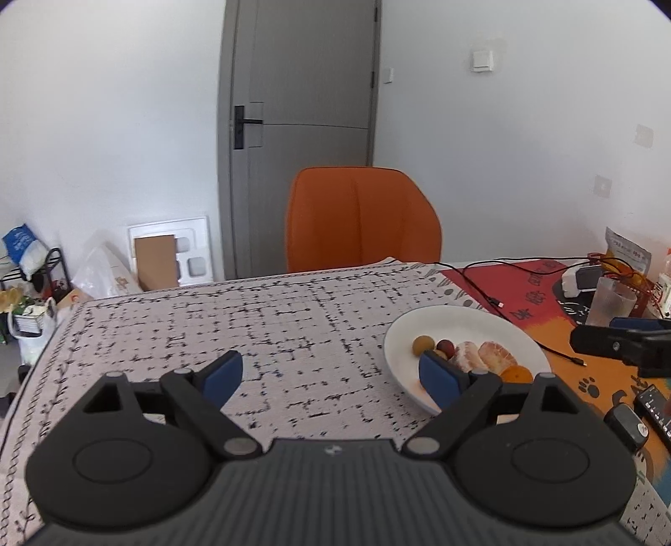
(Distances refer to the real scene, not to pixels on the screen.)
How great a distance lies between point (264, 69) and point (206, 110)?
0.367 meters

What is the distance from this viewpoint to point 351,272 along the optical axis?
570mm

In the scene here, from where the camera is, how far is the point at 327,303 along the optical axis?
1.521ft

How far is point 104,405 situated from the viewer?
0.232 feet

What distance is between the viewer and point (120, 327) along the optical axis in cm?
36.9

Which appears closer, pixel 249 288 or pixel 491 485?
pixel 491 485

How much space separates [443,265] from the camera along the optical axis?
2.062 feet

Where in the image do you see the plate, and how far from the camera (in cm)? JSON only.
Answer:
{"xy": [453, 321], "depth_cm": 39.4}

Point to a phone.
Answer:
(654, 405)

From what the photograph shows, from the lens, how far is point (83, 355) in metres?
0.305

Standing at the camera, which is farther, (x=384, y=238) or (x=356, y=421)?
(x=384, y=238)

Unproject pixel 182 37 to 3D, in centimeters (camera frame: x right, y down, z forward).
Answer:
(-76.6, -122.8, 108.1)

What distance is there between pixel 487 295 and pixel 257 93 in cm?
146.3

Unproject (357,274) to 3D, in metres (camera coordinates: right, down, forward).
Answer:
(0.043, -0.011, 0.561)

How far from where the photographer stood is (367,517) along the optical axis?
0.040m

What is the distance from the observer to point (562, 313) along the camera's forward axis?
480 millimetres

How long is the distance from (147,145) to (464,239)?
1.562 metres

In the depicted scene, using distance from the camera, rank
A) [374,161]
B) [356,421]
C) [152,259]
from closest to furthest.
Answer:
[356,421]
[152,259]
[374,161]

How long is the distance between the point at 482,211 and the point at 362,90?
104.0 centimetres
